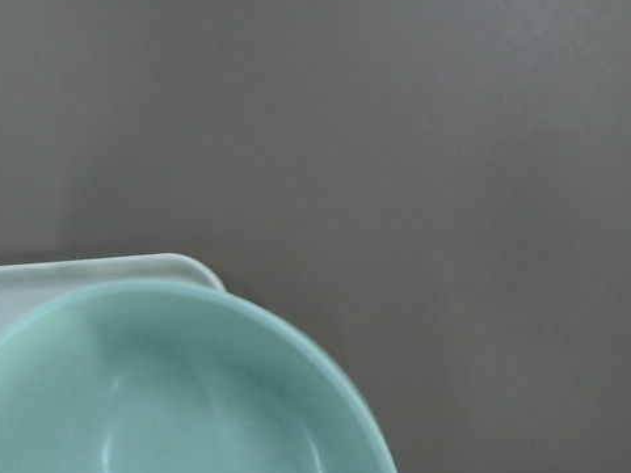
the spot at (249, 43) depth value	32.9 cm
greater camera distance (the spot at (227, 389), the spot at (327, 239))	the spot at (327, 239)
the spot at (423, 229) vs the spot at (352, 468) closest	the spot at (352, 468)
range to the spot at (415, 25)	31.0 cm
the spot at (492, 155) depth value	29.7 cm
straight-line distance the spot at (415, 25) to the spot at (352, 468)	21.7 cm
